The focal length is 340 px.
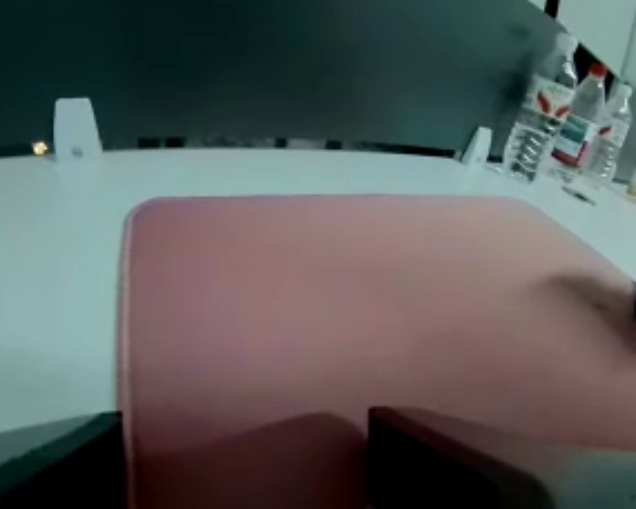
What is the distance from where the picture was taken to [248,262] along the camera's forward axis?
188 millimetres

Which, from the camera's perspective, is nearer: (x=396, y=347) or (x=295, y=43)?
(x=396, y=347)

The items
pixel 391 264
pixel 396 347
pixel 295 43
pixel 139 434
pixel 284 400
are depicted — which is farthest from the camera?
pixel 295 43

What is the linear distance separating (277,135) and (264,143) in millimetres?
18

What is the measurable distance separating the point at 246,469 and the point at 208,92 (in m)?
0.310

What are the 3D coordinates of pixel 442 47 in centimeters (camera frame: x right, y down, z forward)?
(16.1, -24.8, 37.6)

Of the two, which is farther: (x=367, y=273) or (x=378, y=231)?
(x=378, y=231)

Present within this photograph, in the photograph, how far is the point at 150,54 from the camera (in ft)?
0.809

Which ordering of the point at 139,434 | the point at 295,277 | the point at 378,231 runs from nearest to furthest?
the point at 139,434 → the point at 295,277 → the point at 378,231

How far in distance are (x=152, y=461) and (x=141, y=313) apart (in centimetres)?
6.8

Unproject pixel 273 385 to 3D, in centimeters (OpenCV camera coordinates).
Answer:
(-1.6, 5.1, 12.7)

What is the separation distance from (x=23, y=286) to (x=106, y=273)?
4.5 centimetres

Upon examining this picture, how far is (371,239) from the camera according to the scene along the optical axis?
0.786 feet

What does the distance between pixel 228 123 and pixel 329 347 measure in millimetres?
263

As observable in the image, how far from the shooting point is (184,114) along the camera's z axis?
0.295 meters

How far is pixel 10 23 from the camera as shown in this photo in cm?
17.0

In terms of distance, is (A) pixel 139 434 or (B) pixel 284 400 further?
(B) pixel 284 400

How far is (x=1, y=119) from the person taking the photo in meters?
0.208

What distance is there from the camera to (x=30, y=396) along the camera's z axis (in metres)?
0.092

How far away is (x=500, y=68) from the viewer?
43.5 cm

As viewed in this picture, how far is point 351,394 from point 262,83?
29.7 cm

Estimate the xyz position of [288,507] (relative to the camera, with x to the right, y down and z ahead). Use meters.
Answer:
(-0.006, 0.079, 0.091)

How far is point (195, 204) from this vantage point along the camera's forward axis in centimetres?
23.0
